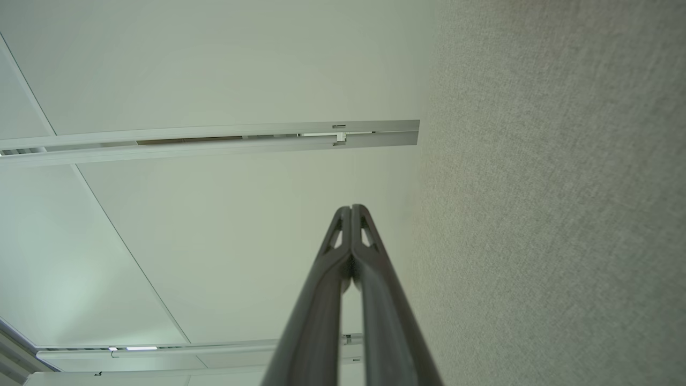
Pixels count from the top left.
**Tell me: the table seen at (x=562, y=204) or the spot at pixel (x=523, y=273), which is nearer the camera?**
The table seen at (x=562, y=204) is nearer the lens.

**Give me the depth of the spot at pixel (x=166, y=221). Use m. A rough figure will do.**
I'd say 0.87m.

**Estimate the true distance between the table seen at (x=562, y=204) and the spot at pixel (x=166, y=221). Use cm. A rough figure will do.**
Straight line: 102cm.

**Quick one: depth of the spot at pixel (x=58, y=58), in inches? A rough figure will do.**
Close to 24in.

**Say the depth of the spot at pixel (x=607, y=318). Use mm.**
126mm from the camera.

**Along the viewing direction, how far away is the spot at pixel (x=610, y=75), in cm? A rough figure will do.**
It's 12cm away.

